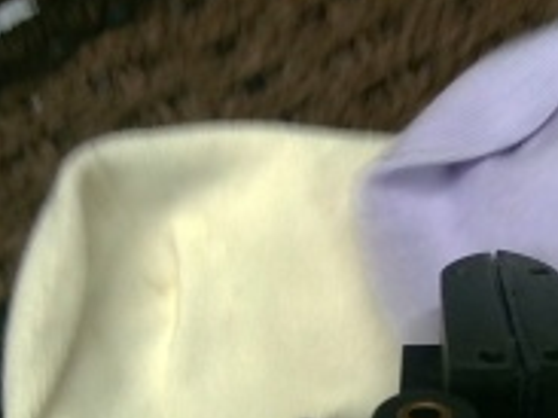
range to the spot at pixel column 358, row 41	6.0 in
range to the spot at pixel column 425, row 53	5.8 in
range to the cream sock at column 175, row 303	5.2 in
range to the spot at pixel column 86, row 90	6.4 in
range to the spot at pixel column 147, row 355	5.0 in
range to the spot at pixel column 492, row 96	4.6 in
